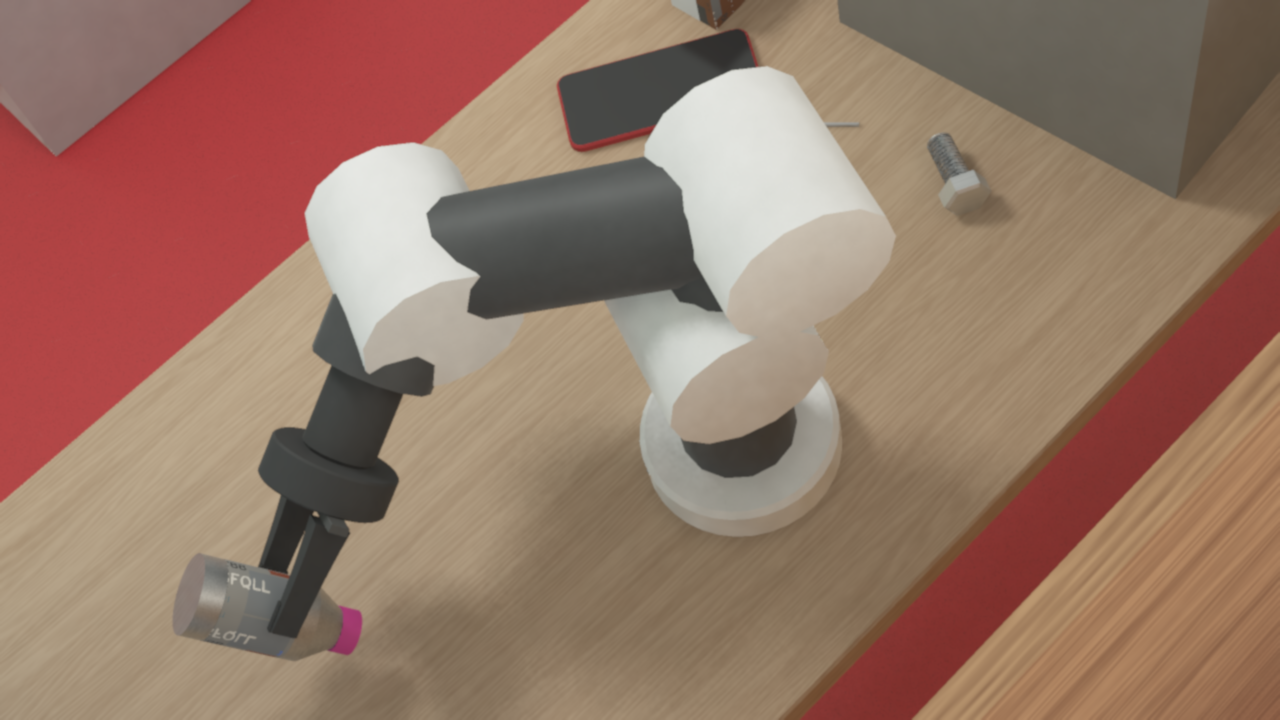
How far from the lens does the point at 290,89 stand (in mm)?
2360

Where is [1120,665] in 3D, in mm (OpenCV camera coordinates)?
(236, 150, 856)

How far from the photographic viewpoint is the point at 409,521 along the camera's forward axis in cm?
121.9

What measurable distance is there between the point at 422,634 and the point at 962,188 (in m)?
0.489

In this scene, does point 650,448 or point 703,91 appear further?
point 650,448

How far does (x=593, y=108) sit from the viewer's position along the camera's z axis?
1361 mm

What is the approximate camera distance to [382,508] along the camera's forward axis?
1087 mm

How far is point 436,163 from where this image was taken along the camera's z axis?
1075mm

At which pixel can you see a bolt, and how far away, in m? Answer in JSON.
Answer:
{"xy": [956, 177], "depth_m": 1.245}

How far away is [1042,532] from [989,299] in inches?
27.77

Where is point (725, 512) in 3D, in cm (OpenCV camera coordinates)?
(5.6, 10.0, 114.3)

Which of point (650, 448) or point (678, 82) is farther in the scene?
point (678, 82)

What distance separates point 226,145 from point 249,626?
136.5 cm

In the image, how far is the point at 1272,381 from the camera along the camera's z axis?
0.755 meters

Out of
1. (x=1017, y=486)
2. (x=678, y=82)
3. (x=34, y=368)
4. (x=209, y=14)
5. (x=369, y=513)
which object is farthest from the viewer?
(x=209, y=14)

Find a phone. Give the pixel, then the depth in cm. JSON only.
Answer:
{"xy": [644, 87], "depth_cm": 136.3}

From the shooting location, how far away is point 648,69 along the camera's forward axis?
4.498ft

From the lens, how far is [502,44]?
2.336 meters

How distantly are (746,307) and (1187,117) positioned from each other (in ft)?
1.294
